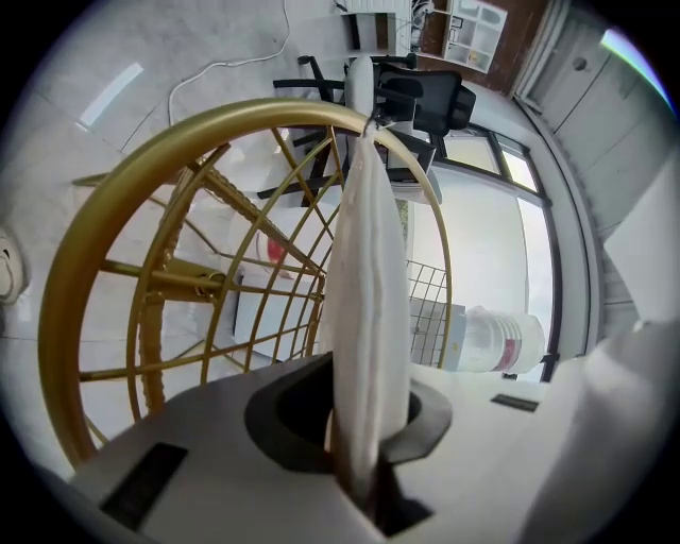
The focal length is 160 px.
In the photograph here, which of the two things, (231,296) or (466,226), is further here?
(466,226)

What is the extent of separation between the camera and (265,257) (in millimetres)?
457

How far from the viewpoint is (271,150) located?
0.59 metres

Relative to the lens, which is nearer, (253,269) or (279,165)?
(253,269)

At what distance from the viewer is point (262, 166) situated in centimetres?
57.6

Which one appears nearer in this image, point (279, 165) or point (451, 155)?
point (279, 165)

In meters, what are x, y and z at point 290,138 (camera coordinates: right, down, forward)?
(-0.265, -0.714, 0.703)

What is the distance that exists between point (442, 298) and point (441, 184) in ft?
3.44

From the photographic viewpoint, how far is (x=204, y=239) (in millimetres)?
391

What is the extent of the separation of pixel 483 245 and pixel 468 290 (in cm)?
42.7

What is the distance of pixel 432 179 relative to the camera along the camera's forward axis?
1.999ft

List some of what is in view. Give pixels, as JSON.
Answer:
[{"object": "cushion", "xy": [366, 286]}]

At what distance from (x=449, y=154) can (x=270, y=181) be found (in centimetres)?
184.3

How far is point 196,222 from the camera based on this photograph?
0.35 meters

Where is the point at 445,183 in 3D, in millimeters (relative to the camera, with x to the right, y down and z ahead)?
(1002, -822, 1238)

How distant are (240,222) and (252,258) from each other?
0.15m

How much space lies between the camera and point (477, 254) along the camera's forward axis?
3.482 ft

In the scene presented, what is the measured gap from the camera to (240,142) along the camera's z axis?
1.407 ft
